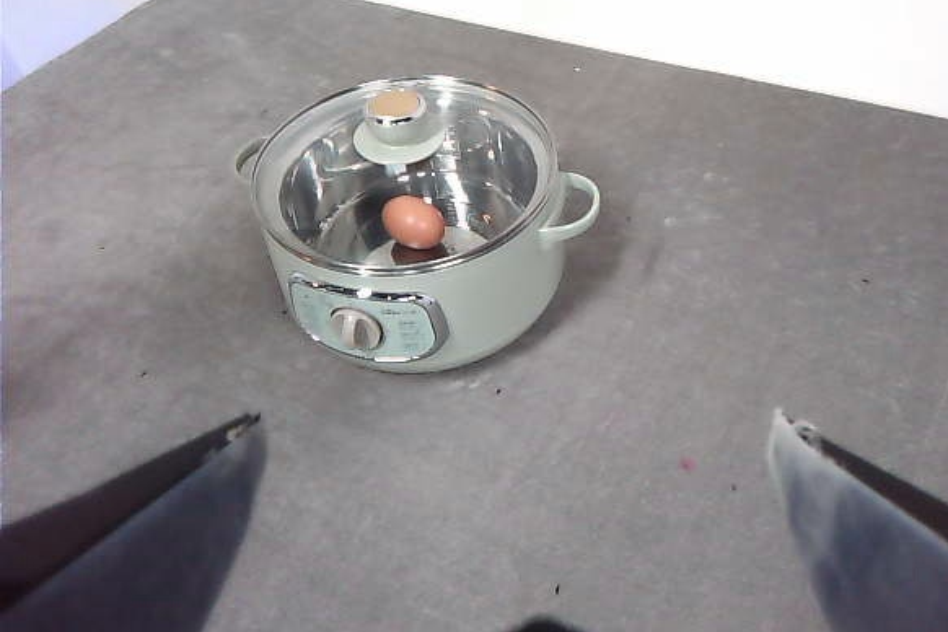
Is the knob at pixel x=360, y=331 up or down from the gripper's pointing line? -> down
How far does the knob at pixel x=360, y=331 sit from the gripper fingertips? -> about 16.3 in
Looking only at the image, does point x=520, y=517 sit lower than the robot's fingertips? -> yes
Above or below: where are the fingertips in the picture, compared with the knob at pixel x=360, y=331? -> below
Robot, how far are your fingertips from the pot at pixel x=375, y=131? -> about 17.6 in
